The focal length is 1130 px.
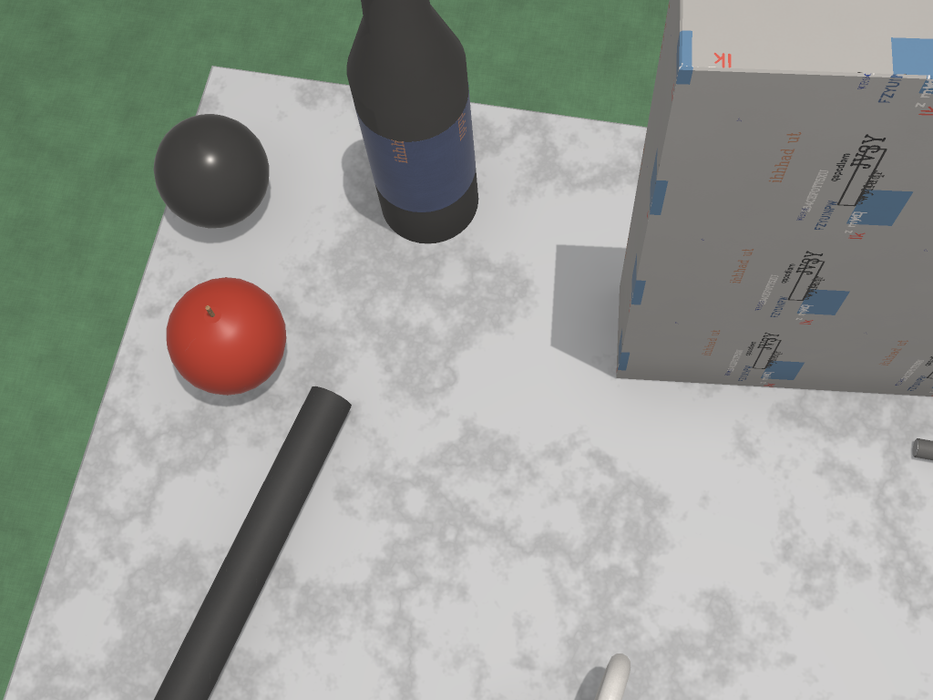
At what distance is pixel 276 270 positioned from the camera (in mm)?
682

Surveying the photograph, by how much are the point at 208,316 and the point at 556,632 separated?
249 millimetres

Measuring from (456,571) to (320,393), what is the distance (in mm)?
122

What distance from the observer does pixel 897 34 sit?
36.8 cm

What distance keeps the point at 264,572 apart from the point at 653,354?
9.31 inches

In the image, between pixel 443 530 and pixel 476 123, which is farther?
pixel 476 123

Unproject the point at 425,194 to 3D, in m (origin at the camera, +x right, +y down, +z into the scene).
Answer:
(-0.022, -0.086, 0.627)

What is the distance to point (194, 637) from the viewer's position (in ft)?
1.908

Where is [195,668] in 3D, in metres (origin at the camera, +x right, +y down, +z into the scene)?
(-0.137, 0.161, 0.575)

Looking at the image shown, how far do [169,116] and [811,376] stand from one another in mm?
1308

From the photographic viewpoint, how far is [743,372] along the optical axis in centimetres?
62.0

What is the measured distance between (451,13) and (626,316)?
126.8cm

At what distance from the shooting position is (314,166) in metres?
0.707

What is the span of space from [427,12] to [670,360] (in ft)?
0.738

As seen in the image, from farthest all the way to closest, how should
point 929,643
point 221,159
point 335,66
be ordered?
point 335,66 → point 221,159 → point 929,643

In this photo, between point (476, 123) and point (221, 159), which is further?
point (476, 123)

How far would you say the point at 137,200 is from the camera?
5.419ft

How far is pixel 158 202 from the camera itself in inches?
64.91

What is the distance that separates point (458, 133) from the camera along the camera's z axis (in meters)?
0.591

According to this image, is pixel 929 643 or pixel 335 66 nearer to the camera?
pixel 929 643

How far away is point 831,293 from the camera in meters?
0.517

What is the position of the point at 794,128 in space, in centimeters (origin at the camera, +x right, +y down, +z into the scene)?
(11.4, -7.7, 39.5)

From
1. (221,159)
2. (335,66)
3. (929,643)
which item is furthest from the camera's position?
(335,66)
